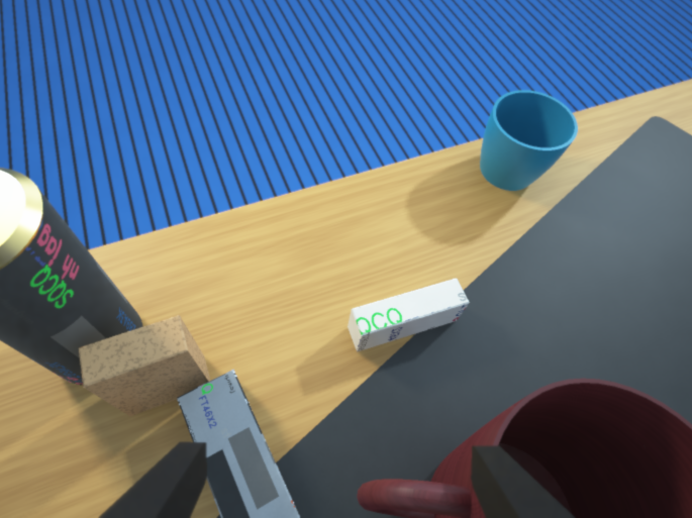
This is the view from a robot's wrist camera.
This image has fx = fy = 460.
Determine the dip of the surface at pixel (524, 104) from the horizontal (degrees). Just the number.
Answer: 87
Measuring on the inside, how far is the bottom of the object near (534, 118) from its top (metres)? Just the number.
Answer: 0.049
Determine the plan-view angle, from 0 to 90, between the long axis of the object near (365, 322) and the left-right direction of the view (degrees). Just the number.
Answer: 19
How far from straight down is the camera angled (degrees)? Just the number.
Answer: 30
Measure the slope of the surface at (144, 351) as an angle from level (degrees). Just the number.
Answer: 0
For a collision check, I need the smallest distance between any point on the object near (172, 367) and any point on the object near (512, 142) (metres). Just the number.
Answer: 0.235
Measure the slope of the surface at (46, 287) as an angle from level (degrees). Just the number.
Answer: 90
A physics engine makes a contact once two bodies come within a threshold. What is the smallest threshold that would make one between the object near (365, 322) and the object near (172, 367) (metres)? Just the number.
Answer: 0.087
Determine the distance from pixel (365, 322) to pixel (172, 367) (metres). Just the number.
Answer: 0.105
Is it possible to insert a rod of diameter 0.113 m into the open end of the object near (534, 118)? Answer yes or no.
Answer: no
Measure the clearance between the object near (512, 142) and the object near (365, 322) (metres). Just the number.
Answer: 0.101
